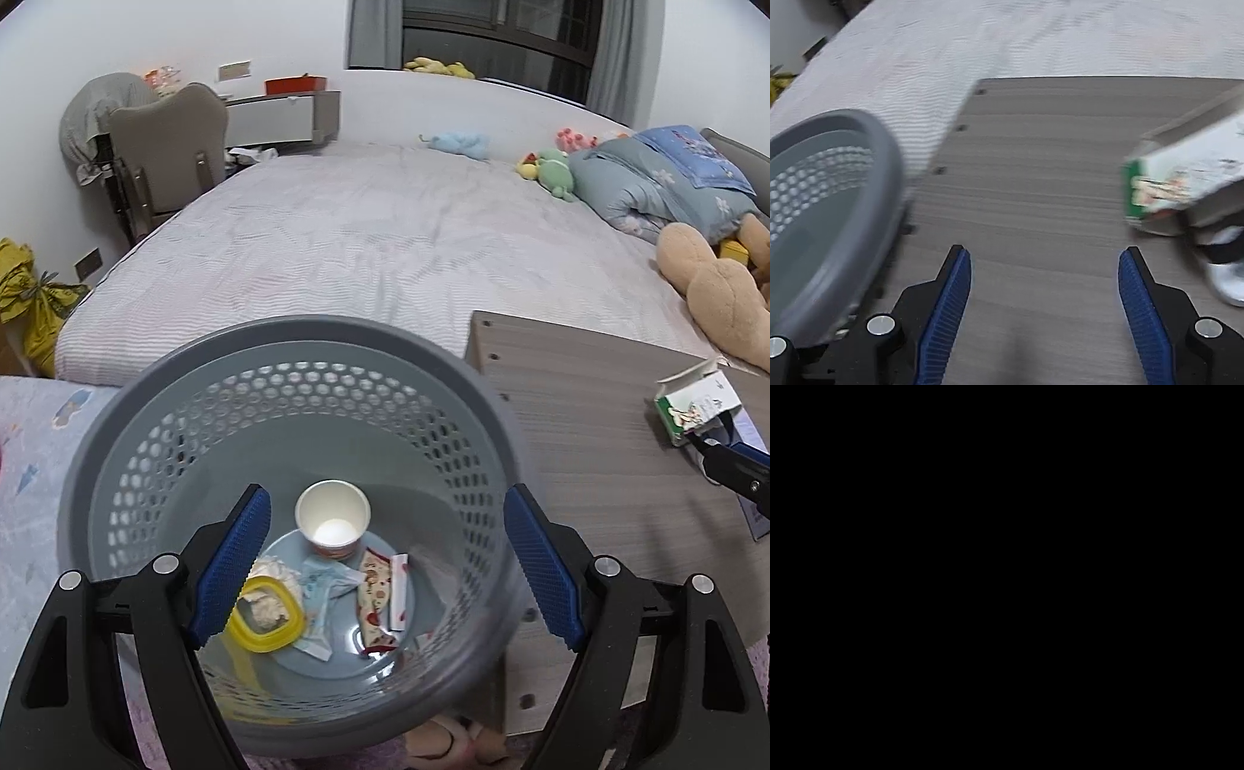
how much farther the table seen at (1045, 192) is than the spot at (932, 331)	0.138 m
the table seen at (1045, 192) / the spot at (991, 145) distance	0.061 m
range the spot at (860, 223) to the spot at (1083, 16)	0.478 m
